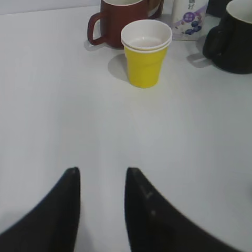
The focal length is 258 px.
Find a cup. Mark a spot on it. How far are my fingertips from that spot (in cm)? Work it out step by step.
Where the fingertips would meet: at (101, 193), depth ≈ 12.0 cm
Cup: at (146, 52), depth ≈ 34.9 cm
Ahead = object depth − fingertip depth = 34.9 − 12.0 = 22.9 cm
Right of the fingertips ≈ 6.6 cm
Down from the fingertips ≈ -12.2 cm
Distance = √(ahead² + right² + down²) = √(22.9² + 6.6² + (-12.2)²) = 26.8 cm
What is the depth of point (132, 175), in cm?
10.9
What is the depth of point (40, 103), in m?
0.403
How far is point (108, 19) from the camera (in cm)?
45.0
